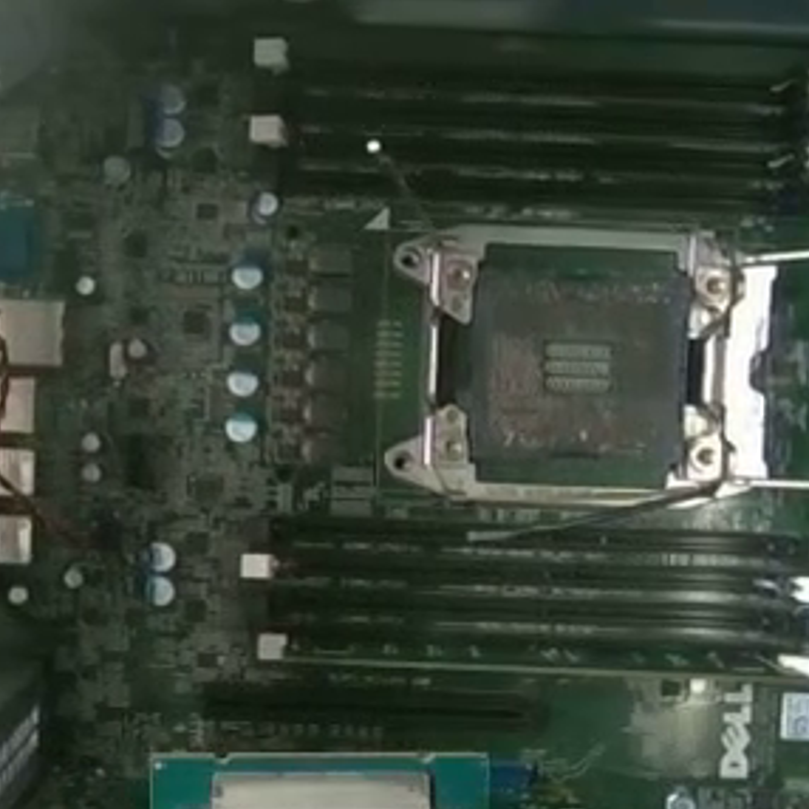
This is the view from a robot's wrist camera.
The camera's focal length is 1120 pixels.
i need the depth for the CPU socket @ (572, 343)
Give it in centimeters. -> 30.9
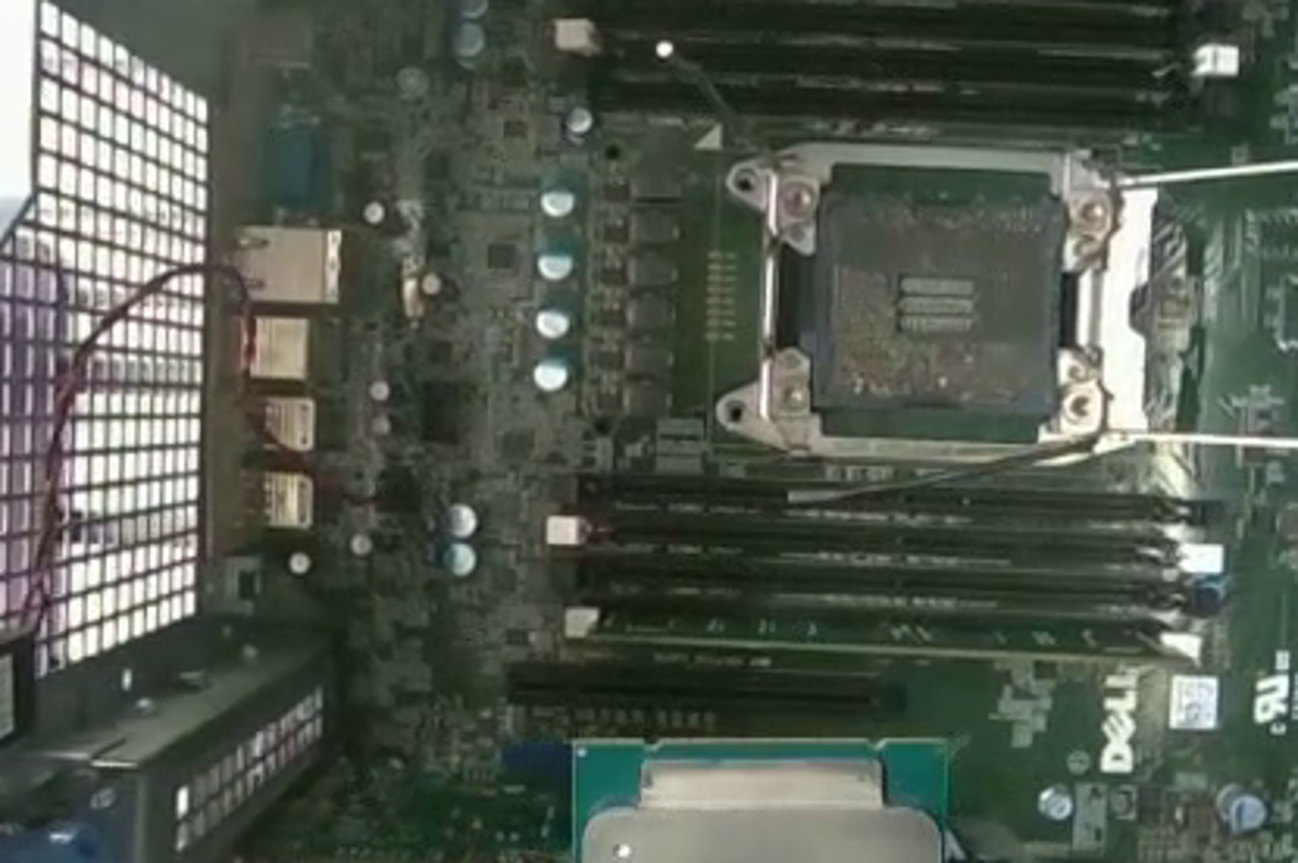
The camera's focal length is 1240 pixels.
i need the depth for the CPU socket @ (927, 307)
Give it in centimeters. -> 30.1
